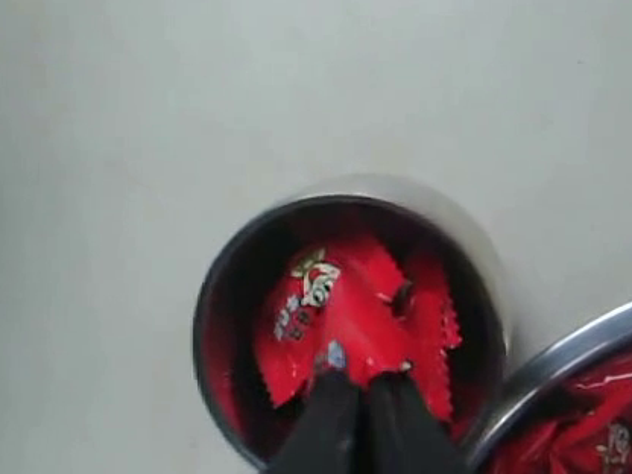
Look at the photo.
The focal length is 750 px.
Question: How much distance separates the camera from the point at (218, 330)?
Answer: Roughly 173 millimetres.

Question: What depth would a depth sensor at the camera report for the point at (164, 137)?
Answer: Roughly 250 millimetres.

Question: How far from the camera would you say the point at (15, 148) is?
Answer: Roughly 261 millimetres.

